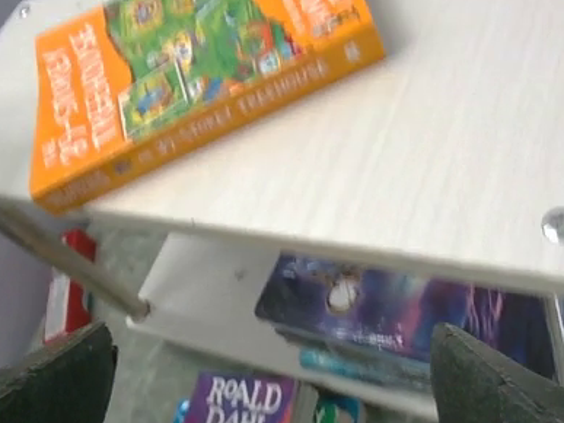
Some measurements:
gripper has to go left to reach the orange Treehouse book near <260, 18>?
yes
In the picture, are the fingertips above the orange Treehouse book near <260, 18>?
No.
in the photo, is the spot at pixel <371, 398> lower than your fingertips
Yes.
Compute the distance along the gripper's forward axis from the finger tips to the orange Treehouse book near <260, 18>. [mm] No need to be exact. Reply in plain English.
197 millimetres.
